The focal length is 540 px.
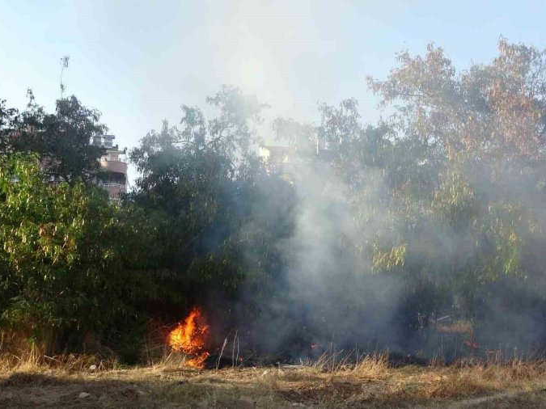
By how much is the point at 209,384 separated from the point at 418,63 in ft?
29.9

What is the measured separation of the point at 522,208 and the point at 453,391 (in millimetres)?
3983

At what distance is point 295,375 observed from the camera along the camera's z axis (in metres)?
9.06

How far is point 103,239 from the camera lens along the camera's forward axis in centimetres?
1016

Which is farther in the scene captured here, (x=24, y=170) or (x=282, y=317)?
(x=282, y=317)

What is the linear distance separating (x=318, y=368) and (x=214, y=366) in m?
2.16

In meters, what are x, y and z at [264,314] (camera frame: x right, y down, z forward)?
(-0.17, 2.42, 11.83)

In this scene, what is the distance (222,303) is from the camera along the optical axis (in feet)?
40.0

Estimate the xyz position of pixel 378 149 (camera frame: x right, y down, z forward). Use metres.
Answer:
(2.32, -1.21, 11.69)

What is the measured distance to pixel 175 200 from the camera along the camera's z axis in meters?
12.5

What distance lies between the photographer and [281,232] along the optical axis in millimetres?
11844

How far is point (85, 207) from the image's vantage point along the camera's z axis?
391 inches

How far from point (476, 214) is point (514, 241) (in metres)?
0.89

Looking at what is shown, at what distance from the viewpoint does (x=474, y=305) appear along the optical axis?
11.6 metres

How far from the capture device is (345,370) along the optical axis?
9.66 meters

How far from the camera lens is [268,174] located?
41.9ft

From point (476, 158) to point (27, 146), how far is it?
1186 cm

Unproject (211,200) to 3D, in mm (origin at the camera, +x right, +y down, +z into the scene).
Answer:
(-1359, -81, 12080)

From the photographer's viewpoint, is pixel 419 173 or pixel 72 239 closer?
pixel 72 239

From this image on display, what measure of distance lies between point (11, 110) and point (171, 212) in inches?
254
